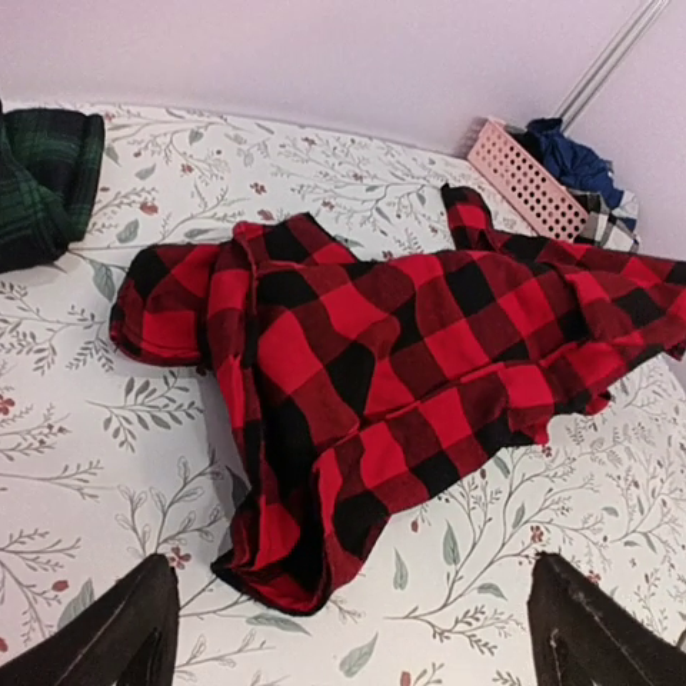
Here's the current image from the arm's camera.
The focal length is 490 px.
The white leaf-printed cover at (60, 460) never gets reached by a sideways scan starting at the image centre if the scan goes which way, right or left?
Answer:
right
Rotate the picture 90 degrees clockwise: which edge, top or bottom, is the white leaf-printed cover at (60, 460) now closer to?
Answer:
top
